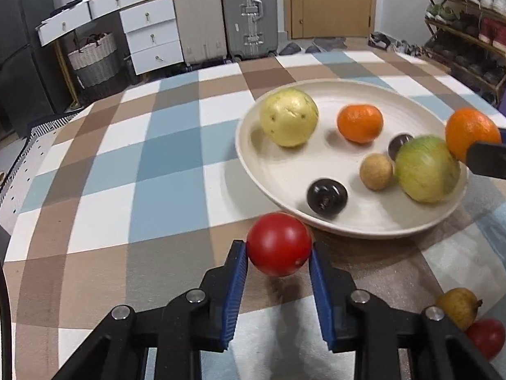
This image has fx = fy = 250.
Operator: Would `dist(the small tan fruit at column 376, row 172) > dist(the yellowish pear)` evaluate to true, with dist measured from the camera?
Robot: yes
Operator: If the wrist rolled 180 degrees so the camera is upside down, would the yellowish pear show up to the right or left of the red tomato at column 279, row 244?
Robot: left
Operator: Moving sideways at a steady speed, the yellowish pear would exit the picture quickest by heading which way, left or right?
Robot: right
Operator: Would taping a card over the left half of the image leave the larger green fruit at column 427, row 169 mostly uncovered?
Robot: yes
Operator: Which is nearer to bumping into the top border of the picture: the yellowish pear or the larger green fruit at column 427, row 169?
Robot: the larger green fruit
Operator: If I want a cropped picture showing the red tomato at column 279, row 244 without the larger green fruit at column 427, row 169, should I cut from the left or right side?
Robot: right
